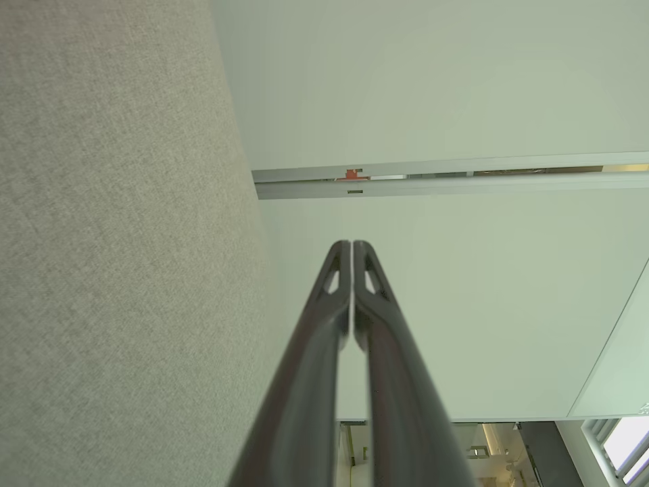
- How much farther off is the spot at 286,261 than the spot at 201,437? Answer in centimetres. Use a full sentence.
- The front-to-back separation from the spot at 201,437 back to the spot at 286,261 is 60.2 cm.
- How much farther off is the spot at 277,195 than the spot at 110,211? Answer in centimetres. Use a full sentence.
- The front-to-back separation from the spot at 110,211 back to the spot at 277,195 is 59.4 cm.
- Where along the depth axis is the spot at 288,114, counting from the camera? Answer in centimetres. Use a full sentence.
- The camera depth at the spot at 288,114 is 67.1 cm.
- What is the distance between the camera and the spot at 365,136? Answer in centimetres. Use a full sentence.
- The range from the camera to the spot at 365,136 is 67.9 cm.
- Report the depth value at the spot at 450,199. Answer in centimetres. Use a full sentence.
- Along the camera's viewing axis, the spot at 450,199 is 73.7 cm out.
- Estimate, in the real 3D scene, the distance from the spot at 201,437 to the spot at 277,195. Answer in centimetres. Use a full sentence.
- The 3D distance between the spot at 201,437 and the spot at 277,195 comes to 57.4 cm.
